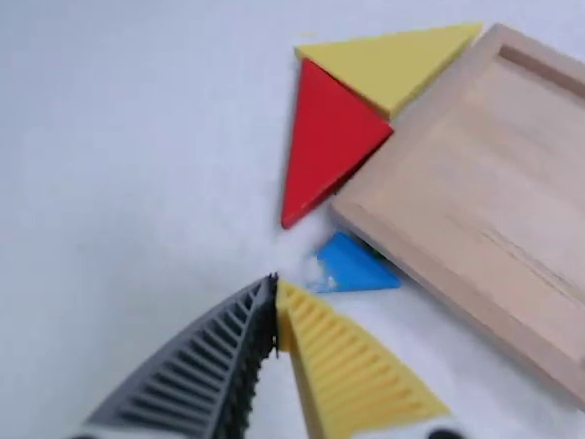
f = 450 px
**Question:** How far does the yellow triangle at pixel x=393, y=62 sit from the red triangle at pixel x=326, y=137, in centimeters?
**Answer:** approx. 5.2 cm

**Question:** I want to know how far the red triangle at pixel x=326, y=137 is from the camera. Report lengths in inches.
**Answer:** approx. 8.3 in

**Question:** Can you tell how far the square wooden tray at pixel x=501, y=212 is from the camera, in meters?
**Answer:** approx. 0.186 m

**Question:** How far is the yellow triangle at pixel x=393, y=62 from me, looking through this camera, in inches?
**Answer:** approx. 8.7 in

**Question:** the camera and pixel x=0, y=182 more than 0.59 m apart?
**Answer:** no

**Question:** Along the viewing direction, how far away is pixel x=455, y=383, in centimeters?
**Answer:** approx. 16.5 cm

